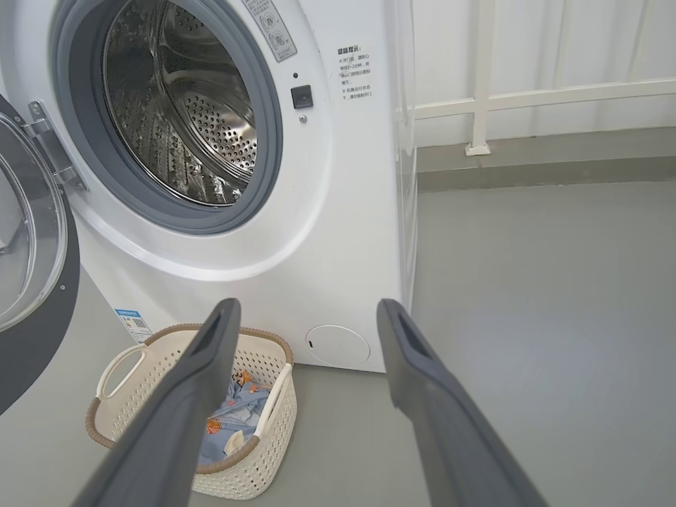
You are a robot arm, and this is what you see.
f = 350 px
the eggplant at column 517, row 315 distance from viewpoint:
eggplant not found
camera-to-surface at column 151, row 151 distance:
53cm
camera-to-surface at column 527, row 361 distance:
56cm
